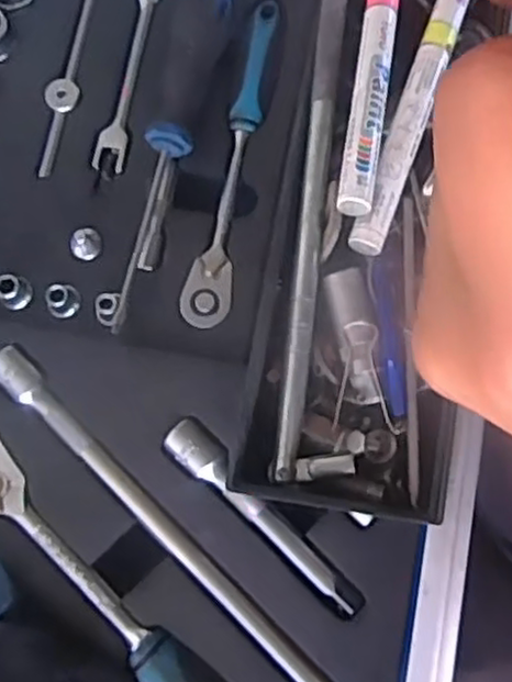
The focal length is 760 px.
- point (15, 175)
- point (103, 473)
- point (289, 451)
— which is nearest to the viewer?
point (289, 451)

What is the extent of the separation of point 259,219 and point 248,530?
160mm

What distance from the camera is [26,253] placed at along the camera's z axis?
40.7 cm

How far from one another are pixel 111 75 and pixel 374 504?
0.27 meters

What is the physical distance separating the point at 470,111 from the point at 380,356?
240 mm

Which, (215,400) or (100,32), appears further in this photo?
(100,32)

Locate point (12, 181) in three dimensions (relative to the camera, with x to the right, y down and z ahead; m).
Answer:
(-0.126, -0.083, 0.418)

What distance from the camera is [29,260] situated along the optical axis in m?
0.41

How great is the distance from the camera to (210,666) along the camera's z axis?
350 mm

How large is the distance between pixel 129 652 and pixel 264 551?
0.08 m

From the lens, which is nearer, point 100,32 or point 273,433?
point 273,433

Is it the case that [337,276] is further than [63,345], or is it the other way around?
[63,345]

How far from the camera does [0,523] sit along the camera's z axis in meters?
0.37

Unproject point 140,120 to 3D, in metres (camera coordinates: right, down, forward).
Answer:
(-0.060, -0.116, 0.417)

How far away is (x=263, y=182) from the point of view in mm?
409

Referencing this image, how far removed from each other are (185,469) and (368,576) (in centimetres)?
10.1

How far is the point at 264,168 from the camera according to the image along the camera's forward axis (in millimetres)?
411

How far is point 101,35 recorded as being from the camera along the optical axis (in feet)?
1.43

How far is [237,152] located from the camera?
41.4 cm

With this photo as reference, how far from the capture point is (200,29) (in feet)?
1.35

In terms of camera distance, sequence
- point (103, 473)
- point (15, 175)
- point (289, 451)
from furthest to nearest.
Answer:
point (15, 175), point (103, 473), point (289, 451)

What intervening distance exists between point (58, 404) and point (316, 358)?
13.2 cm

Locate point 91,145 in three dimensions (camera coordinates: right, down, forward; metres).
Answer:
(-0.086, -0.104, 0.422)
